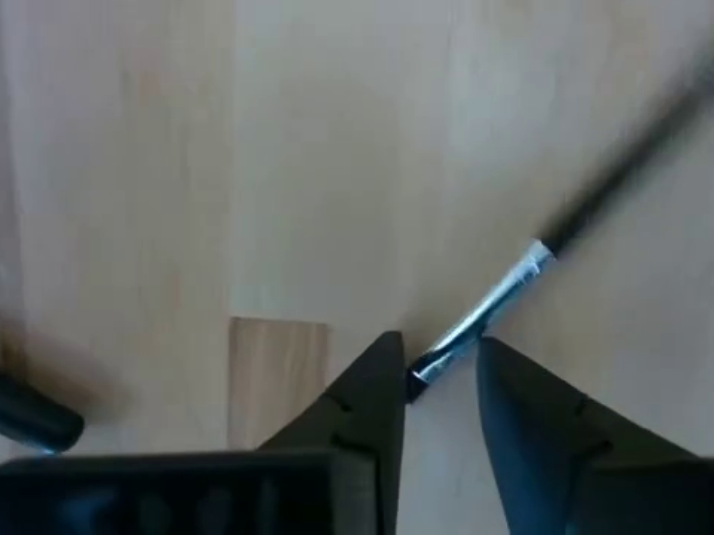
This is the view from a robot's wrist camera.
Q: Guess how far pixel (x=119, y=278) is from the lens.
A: 4.2 inches.
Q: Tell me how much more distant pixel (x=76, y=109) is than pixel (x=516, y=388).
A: 0.9 inches.
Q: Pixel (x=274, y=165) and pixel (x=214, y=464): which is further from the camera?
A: Pixel (x=274, y=165).
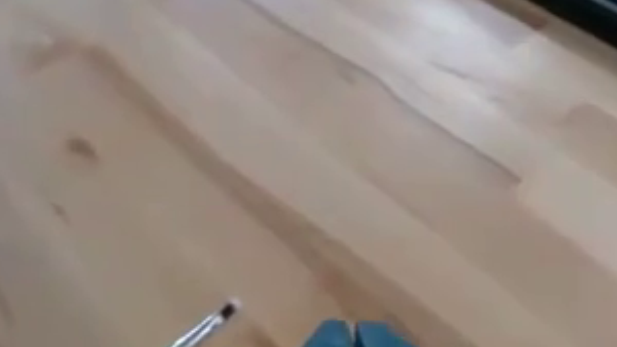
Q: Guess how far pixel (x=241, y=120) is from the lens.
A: 13.5 inches.
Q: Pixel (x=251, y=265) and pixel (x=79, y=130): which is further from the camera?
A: Pixel (x=79, y=130).
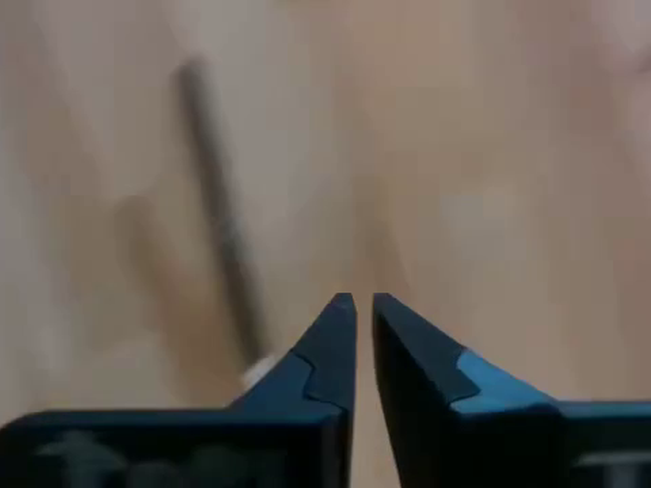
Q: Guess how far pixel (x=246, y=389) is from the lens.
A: 6.1 inches.
